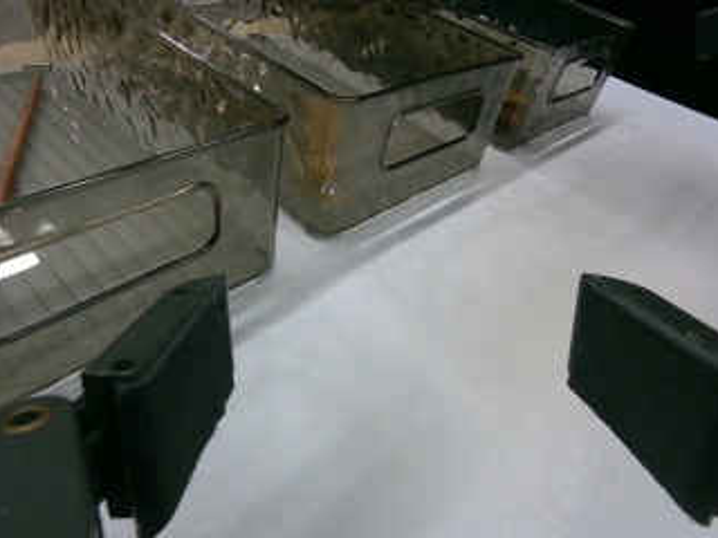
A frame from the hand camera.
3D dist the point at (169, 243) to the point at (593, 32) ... 410 millimeters
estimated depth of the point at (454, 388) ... 194 millimeters
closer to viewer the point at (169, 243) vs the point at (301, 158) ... The point at (169, 243)
